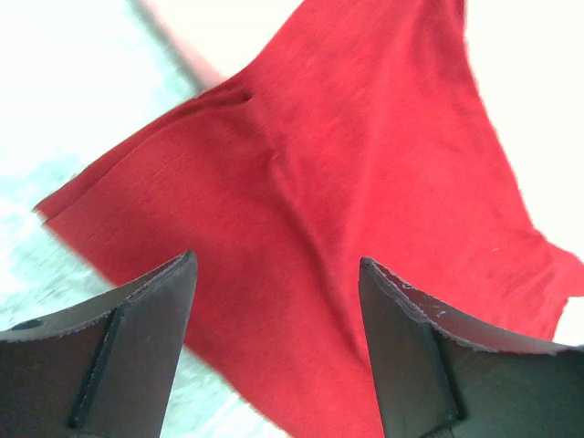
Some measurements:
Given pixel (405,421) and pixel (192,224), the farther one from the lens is pixel (192,224).
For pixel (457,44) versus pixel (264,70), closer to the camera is pixel (264,70).
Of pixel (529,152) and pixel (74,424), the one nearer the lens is pixel (74,424).
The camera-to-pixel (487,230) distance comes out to forty centimetres.
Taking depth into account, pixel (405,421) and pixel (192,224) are fifteen centimetres apart.
